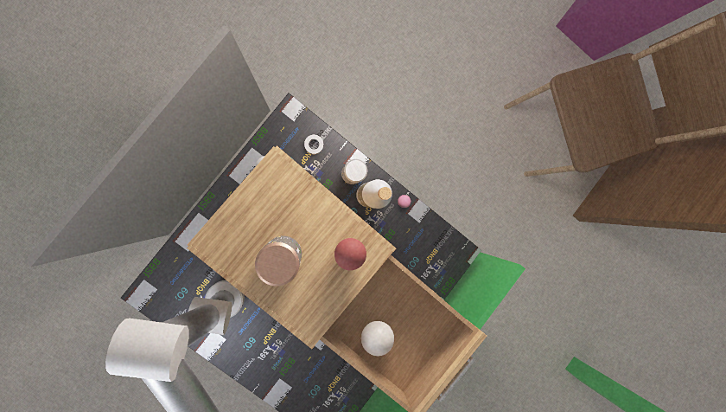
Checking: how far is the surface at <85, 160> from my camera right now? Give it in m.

From the lens, the surface at <85, 160> is about 1.936 m away.

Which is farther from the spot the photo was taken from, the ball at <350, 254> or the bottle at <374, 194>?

Of the two, the ball at <350, 254> and the bottle at <374, 194>, the farther is the bottle.

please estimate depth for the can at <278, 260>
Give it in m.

From where the picture was taken, the can at <278, 260> is about 0.602 m away.

